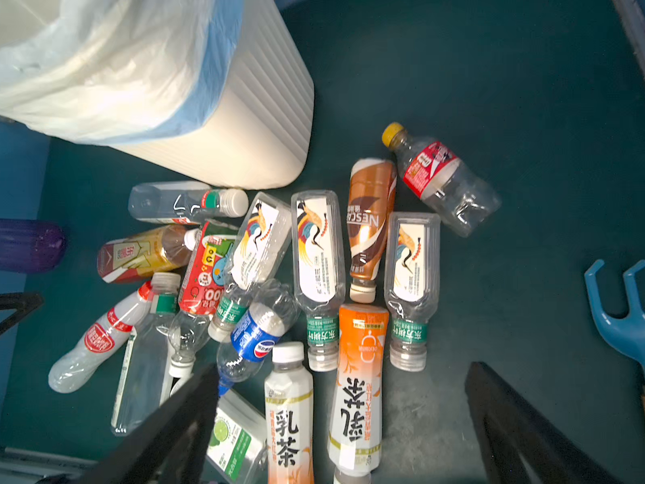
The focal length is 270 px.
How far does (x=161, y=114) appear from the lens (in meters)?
0.22

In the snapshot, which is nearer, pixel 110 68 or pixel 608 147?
pixel 110 68

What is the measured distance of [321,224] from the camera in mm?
331

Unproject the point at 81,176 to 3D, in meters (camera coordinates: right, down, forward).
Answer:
(-0.540, -0.140, 0.634)

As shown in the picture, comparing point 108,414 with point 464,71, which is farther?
point 108,414

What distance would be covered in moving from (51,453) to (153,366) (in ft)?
1.04

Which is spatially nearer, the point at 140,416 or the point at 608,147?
the point at 608,147

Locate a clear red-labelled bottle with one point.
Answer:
(439, 180)

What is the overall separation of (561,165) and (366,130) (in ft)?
0.80

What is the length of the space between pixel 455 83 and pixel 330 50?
8.31 inches

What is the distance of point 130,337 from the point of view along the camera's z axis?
41.9 centimetres

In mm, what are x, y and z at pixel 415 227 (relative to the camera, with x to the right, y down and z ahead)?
(102, -16, 289)

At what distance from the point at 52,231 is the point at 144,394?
1.344ft

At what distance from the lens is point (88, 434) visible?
0.52 meters

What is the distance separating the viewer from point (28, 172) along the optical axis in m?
0.68

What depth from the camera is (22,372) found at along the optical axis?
60.8cm

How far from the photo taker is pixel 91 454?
1.663 feet

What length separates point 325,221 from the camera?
332 millimetres
